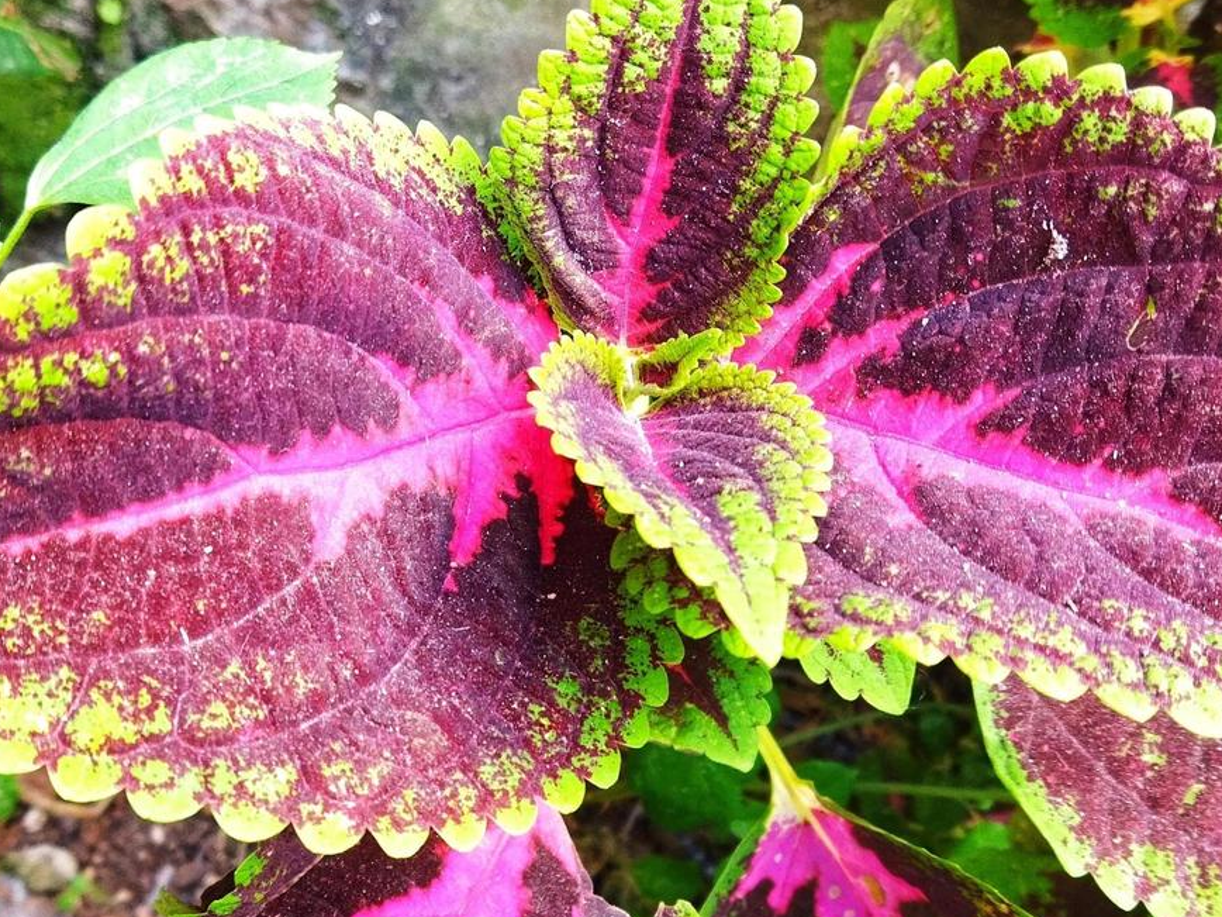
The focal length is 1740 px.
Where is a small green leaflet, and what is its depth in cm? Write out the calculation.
Position in the image: (169, 109)
Endpoints: (26, 186), (335, 54)
Size in the image = √((335 − 26)² + (186 − 54)²) = 336 px
Actual size ≈ 4.8 cm
Depth = focal length × actual size / size in the image = 1740 × 4.8 / 336 = 24.9 cm
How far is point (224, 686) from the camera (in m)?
0.168
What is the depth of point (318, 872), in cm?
22.5
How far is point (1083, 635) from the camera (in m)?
0.179
